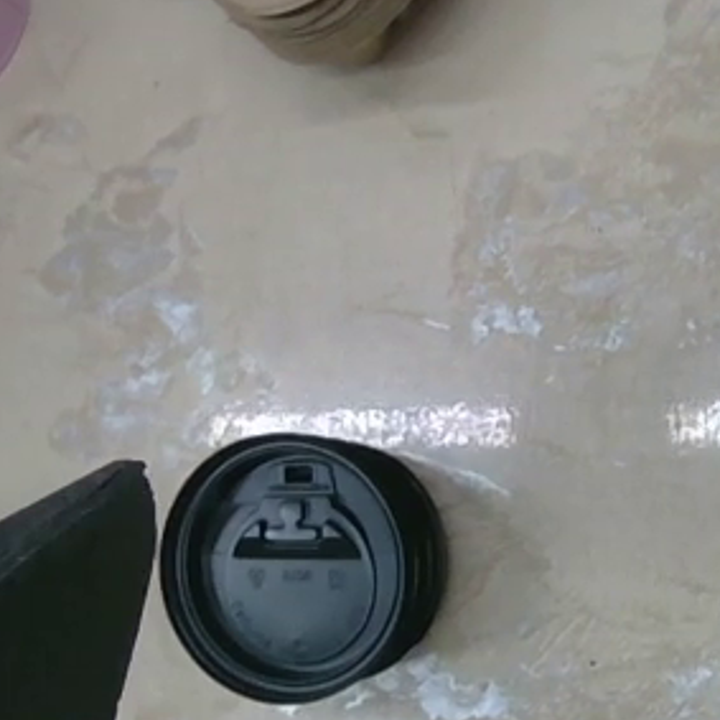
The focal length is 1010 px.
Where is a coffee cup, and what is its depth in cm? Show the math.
Location: (304, 566)
Edge pixels: (304, 436), (304, 700)
Apparent size = 700 - 436 = 264 px
Physical size: about 9.1 cm
Distance = focal length * physical size / apparent size = 1010 * 9.1 / 264 = 34.8 cm
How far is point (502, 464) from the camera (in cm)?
39.0
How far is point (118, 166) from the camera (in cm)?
49.7
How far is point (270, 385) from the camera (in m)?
0.437
